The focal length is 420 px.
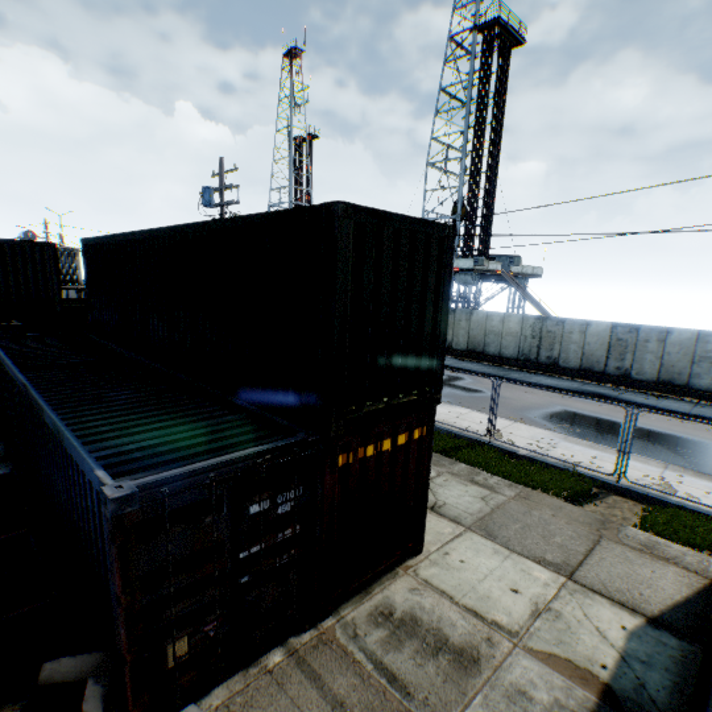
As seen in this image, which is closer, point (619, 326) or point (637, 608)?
point (637, 608)

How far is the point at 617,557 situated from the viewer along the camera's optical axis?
26.7 feet

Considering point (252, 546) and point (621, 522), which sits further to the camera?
point (621, 522)

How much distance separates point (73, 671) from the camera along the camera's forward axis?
463 cm

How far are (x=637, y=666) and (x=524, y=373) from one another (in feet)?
68.7

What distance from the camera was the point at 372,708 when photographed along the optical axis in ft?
16.2

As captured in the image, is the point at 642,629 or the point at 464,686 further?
the point at 642,629

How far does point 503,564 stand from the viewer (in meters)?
7.73

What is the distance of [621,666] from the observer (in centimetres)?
569

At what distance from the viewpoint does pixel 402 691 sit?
5.17 m

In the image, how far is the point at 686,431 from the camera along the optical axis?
654 inches

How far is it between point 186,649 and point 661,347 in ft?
80.5

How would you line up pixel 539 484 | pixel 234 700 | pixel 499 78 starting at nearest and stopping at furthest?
pixel 234 700, pixel 539 484, pixel 499 78

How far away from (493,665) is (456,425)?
10.2 metres

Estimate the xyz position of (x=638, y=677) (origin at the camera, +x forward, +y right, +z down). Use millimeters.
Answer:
(5539, 3836, 4373)

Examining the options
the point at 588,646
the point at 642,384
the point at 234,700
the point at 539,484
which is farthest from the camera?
the point at 642,384

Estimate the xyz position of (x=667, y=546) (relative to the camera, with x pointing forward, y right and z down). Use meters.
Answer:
(8.57, 6.43, 3.96)

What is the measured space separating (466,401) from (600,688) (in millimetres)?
14498

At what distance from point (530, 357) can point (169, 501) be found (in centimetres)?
2551

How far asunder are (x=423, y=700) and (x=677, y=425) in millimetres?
17549

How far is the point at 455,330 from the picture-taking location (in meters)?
30.0

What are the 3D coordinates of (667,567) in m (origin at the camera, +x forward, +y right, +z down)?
(7.89, 5.93, 4.05)

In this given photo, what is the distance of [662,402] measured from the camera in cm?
2012
